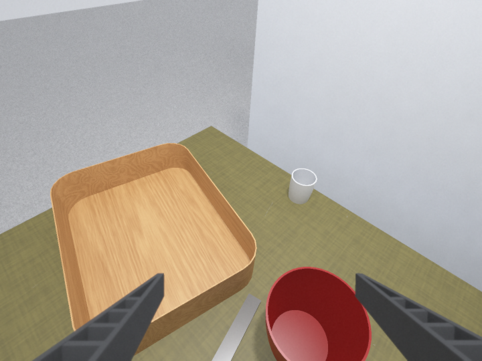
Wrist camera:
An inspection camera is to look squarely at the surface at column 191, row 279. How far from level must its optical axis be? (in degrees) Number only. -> 90
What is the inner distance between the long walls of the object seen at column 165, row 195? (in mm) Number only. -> 234
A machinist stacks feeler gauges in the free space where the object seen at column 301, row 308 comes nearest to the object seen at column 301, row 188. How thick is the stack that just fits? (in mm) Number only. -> 183
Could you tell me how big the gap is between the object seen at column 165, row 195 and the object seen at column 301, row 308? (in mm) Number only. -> 47
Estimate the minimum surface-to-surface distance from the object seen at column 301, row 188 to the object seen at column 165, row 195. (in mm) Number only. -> 135
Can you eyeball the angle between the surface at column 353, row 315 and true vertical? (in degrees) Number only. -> 8
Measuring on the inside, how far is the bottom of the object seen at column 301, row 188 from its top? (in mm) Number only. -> 47
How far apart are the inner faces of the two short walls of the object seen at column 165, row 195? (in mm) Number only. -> 301
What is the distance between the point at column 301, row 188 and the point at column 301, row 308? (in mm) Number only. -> 200
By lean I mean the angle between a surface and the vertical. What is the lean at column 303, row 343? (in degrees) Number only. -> 90
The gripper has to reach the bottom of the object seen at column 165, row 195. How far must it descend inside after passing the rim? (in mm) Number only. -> 66
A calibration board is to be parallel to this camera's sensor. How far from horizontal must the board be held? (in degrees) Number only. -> 45
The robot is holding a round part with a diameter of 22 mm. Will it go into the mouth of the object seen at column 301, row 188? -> yes
